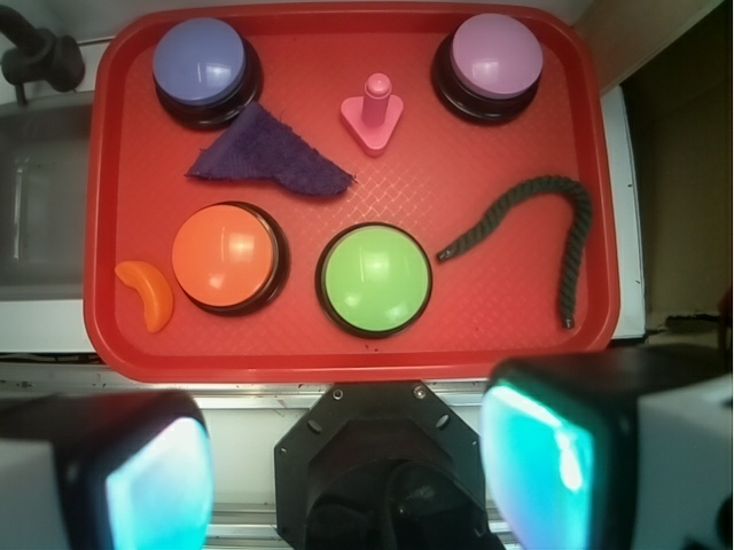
the red tray at pixel (481,331) observed depth (centimeters) = 30.2
d(the red tray at pixel (481,331), the green button at pixel (376,279)) (centimeters) = 10.1
the point at (329,446)–the point at (552,23) distance (centimeters) = 39.2
camera depth of the green button at pixel (376,279) (centimeters) = 27.1
viewer distance to the point at (151,250) (centimeters) = 30.8
range to the point at (134,246) (centimeters) = 30.8
the point at (418,344) range from camera (centimeters) = 30.2
range to the point at (51,233) (centimeters) = 31.8
